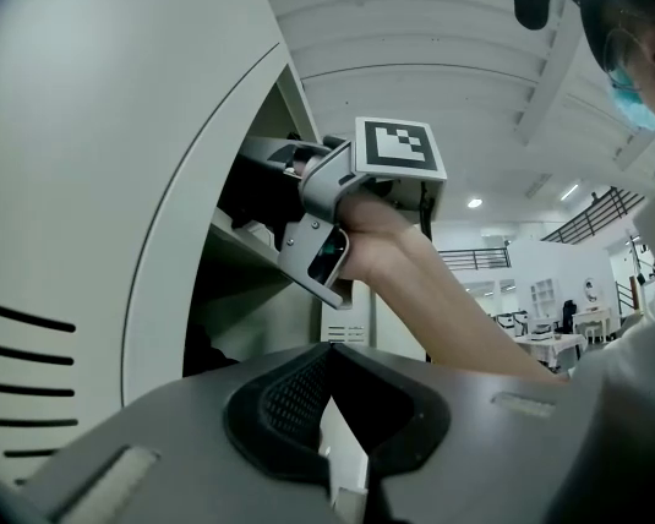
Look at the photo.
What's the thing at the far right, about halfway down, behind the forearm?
It's the background of a bright white room, with tables, chairs and a dark-railed staircase.

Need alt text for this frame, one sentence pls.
Wrist-camera view of a masked person's arm, holding a metal device with a square marker, reaching into an open light-coloured cabinet.

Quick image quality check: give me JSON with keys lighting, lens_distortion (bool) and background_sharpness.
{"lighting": "bright indoor", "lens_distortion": true, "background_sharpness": "slightly soft"}

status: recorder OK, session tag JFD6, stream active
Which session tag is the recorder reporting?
Session tag JFD6.

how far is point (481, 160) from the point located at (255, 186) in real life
I get 218.7 centimeters.

